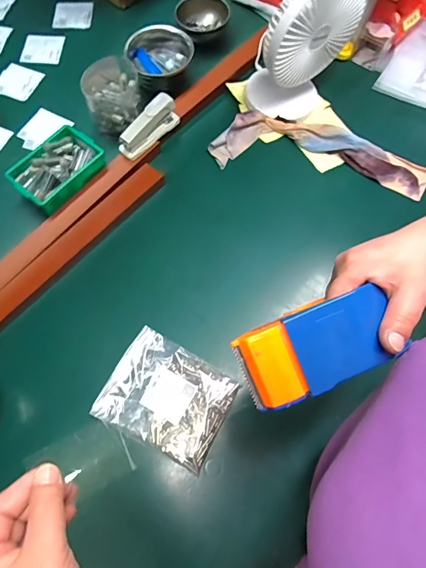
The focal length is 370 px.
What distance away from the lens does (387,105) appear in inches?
29.70

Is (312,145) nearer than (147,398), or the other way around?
(147,398)

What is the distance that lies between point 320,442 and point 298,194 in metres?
0.428

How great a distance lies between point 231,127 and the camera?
2.265ft

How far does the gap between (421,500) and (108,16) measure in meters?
1.035

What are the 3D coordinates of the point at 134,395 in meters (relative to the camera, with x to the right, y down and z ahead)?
(-0.113, 0.161, 0.519)

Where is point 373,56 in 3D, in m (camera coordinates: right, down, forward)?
(0.321, -0.455, 0.797)

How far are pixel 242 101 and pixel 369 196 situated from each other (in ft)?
0.980

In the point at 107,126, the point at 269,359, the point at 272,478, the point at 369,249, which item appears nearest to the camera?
the point at 269,359

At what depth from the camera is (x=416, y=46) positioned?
0.780m

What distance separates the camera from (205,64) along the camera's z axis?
0.798m

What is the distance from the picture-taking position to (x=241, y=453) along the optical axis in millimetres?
494

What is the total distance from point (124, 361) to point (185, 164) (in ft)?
1.210

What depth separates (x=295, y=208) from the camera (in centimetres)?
69.4

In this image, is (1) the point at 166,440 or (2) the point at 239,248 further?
(2) the point at 239,248

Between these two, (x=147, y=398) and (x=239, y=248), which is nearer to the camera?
(x=147, y=398)

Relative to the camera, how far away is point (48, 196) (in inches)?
23.67

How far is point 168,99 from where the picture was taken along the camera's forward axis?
65.1cm

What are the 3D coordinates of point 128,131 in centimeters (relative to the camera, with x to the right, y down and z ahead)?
(-14.3, -25.4, 63.4)

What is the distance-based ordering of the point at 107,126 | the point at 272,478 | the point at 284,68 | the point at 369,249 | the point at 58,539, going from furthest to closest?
1. the point at 107,126
2. the point at 284,68
3. the point at 272,478
4. the point at 369,249
5. the point at 58,539

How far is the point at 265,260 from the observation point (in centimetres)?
66.3

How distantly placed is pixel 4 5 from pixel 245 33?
1.787ft

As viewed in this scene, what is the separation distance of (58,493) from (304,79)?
717 millimetres
